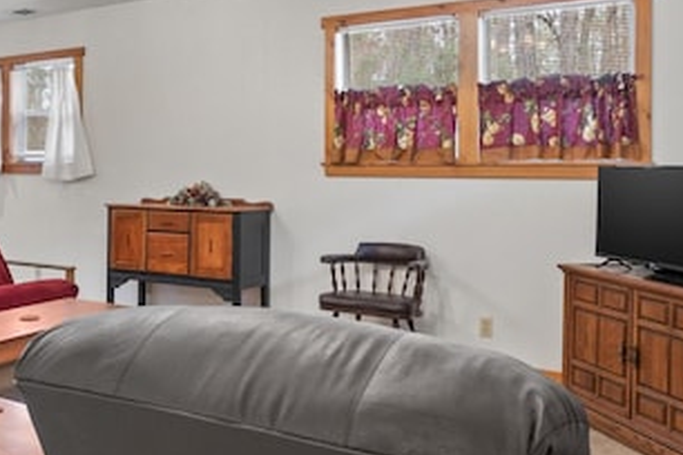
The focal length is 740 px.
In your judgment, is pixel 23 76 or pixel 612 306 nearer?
pixel 612 306

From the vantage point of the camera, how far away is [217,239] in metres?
4.95

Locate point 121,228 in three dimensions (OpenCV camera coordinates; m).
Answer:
(-1.62, 0.01, 5.30)

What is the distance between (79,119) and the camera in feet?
19.5

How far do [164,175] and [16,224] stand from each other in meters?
1.78

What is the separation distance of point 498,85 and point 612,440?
2.00 metres

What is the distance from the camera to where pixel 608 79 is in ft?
13.8

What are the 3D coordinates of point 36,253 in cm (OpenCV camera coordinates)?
(-273, 24, 640)

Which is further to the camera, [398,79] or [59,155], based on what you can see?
[59,155]

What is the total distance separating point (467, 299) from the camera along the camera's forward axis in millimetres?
4618

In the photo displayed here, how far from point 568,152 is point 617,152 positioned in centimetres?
25

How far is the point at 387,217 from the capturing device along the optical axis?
15.9ft

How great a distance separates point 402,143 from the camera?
4761mm

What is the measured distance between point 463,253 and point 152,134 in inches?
103

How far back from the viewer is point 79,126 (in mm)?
5946

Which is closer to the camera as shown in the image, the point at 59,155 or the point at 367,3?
the point at 367,3

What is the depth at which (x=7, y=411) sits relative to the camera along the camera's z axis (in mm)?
1593

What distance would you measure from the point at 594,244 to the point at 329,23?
2.15m

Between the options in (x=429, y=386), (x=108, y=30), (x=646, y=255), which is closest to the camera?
(x=429, y=386)

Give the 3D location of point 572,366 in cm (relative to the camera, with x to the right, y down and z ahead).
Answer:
(112, 68, 392)

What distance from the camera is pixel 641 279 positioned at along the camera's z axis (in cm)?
351

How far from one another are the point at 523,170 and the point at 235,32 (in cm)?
228

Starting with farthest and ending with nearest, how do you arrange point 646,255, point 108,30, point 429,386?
1. point 108,30
2. point 646,255
3. point 429,386
